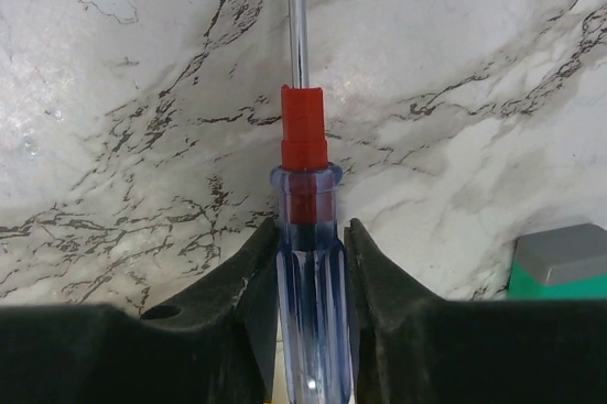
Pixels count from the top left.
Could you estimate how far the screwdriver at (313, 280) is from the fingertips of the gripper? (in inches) ~1.0 inches
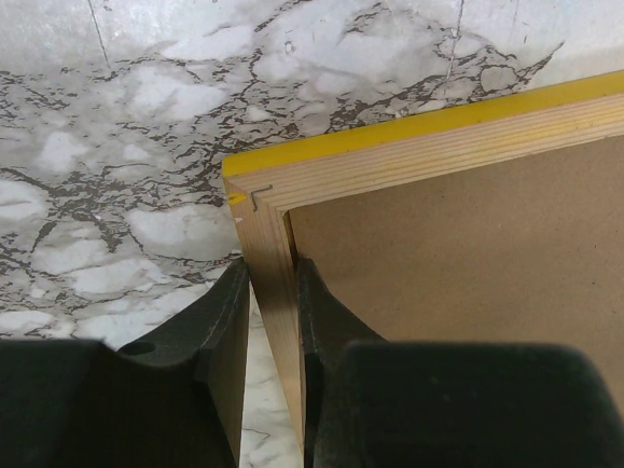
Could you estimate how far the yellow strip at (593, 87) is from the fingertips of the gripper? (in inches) ~4.8 inches
